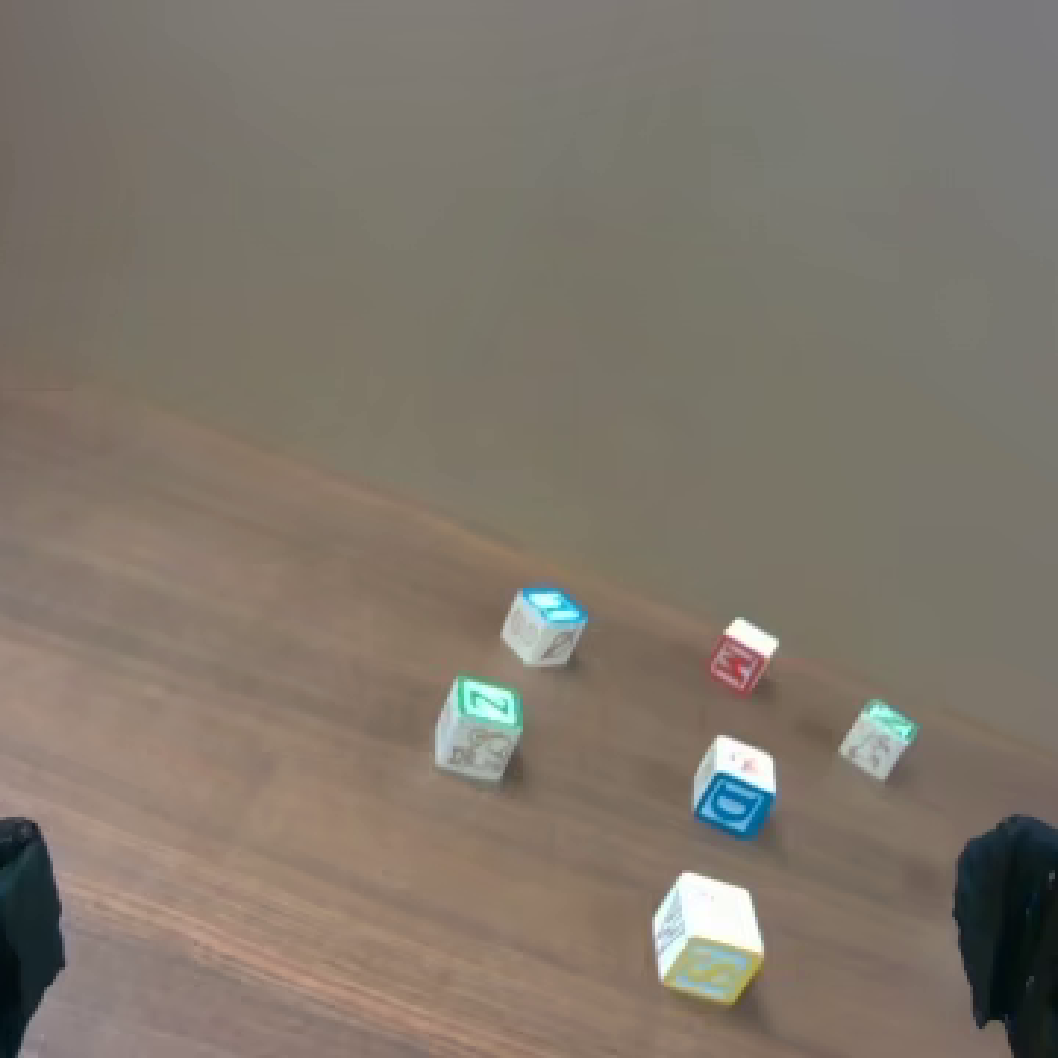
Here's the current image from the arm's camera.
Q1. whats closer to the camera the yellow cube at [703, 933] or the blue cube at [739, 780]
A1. I'd say the yellow cube.

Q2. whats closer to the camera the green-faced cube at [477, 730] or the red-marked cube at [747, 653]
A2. I'd say the green-faced cube.

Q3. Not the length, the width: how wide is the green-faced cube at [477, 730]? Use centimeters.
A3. Looks like 3.5 cm.

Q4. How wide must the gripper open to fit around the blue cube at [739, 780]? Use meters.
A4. The blue cube at [739, 780]: about 0.037 m.

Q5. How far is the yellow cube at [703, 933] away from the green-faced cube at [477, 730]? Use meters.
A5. My estimate is 0.123 m.

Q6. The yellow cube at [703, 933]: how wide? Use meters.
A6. It measures about 0.042 m.

